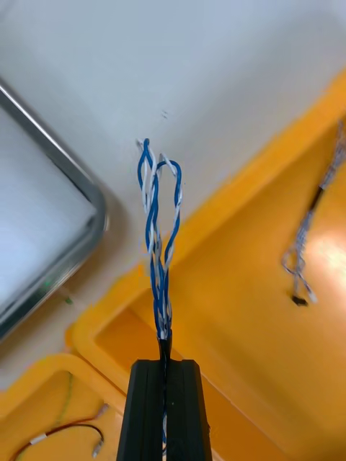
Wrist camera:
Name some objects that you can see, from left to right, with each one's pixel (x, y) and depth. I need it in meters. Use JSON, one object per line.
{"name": "metal tray", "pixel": [29, 297], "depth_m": 0.238}
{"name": "yellow plastic bin", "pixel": [60, 390], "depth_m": 0.293}
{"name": "red black wire", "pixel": [83, 423], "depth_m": 0.301}
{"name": "yellow plastic bin", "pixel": [273, 369], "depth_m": 0.271}

